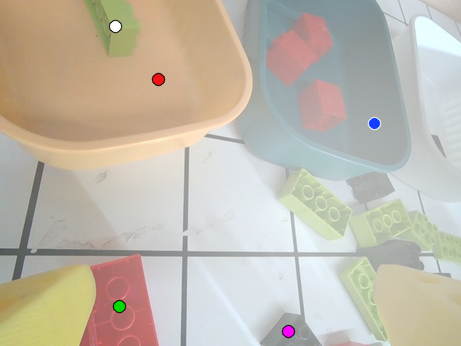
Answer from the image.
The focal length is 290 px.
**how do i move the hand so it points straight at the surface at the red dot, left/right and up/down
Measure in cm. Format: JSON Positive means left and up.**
{"left_cm": 6.2, "up_cm": 3.7}

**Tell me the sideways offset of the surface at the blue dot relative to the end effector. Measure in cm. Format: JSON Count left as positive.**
{"left_cm": -15.0}

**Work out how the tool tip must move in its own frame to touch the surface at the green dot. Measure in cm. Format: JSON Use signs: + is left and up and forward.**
{"left_cm": 6.3, "up_cm": -6.4, "forward_cm": 4.0}

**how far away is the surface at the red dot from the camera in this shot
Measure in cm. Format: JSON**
{"value_cm": 24.2}

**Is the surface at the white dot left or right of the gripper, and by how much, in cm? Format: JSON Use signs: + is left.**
{"left_cm": 8.5}

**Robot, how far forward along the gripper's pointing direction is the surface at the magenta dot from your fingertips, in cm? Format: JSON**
{"value_cm": 6.2}

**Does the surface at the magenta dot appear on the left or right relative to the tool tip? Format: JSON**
{"value": "right"}

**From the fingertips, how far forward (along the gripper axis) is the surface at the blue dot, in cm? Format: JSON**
{"value_cm": 22.2}

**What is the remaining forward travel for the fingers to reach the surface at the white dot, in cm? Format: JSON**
{"value_cm": 16.1}

